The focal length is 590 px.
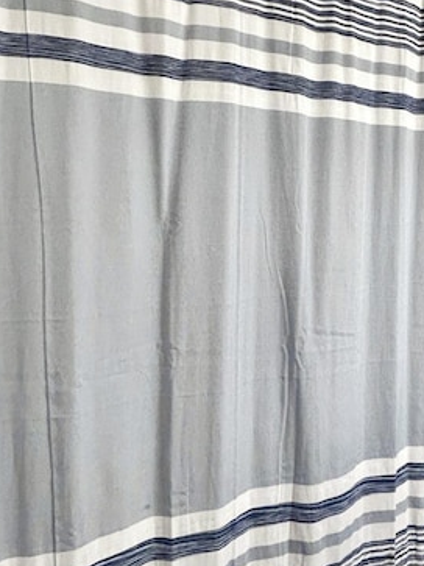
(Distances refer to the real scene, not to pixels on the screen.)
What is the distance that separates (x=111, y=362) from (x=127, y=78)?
519mm

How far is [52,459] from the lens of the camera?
1.10 meters

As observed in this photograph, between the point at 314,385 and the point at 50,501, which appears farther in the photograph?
the point at 314,385

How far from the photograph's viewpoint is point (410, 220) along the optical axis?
1415mm

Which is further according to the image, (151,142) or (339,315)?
(339,315)

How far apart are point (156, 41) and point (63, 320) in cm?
53

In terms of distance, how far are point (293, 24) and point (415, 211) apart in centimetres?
56

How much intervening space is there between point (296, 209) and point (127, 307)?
41 cm

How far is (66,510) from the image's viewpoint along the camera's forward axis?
44.1 inches

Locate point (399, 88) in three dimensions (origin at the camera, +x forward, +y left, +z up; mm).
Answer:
(1347, -462, 481)

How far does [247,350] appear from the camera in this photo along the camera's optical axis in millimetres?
1268

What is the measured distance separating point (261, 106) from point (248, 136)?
0.07 metres

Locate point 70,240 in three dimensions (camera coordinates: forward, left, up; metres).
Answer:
(1.06, 0.24, 0.08)

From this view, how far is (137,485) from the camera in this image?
3.90 feet

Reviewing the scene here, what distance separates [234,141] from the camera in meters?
1.16

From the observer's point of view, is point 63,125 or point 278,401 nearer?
point 63,125

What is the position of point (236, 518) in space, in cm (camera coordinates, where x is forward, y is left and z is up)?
(129, -6, -47)

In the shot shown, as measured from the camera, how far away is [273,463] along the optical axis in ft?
4.37

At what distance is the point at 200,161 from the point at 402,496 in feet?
3.24

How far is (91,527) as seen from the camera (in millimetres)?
1148

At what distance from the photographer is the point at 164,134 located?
1.11 meters
